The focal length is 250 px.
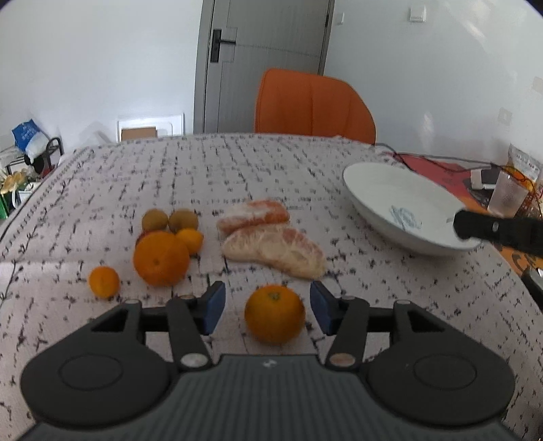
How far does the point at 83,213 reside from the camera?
0.753 feet

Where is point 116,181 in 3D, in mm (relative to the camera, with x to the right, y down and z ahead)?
(-209, -61, 295)

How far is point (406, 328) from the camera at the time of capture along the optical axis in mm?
71

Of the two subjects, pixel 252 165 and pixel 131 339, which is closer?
pixel 131 339

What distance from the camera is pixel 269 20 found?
49.16 inches

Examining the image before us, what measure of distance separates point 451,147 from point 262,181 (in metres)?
0.886

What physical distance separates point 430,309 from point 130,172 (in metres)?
0.402

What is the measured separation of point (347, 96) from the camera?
81.2 centimetres

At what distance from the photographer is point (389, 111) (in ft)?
3.479

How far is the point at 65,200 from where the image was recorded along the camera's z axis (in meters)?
0.249

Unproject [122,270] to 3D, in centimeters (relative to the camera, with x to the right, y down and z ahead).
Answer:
(-12.3, 3.7, 18.4)

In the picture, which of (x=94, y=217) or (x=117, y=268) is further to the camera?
(x=94, y=217)

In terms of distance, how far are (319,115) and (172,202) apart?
72.1 cm

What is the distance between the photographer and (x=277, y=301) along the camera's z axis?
13.2 cm

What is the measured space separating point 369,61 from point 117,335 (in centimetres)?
153.6

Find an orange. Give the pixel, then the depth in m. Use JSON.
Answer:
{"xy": [274, 314], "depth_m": 0.129}

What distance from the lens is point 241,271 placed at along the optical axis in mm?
204

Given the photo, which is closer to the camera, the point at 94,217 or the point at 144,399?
the point at 144,399
